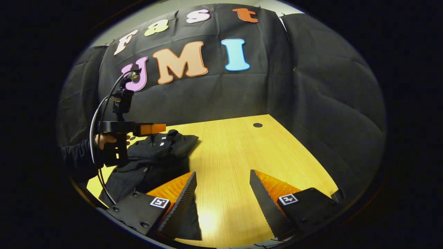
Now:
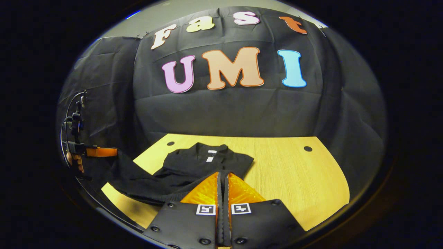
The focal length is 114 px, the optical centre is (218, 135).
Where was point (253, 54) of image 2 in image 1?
[197, 47]
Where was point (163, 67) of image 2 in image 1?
[122, 70]
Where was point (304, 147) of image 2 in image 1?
[254, 124]
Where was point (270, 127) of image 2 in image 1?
[218, 111]
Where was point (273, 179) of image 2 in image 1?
[217, 153]
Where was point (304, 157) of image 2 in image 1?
[252, 133]
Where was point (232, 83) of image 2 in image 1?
[179, 76]
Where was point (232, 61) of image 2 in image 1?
[178, 56]
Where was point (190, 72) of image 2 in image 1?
[143, 71]
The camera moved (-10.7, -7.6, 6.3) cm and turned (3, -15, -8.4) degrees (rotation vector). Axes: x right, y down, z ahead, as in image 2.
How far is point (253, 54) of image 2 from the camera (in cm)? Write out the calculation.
Match in image 1: (197, 47)
Lens distortion: too large to triangulate
Depth by eye ≈ 48.7 cm
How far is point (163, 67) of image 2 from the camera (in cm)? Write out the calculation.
Match in image 1: (122, 70)
Lens distortion: too large to triangulate
Depth by eye ≈ 66.2 cm
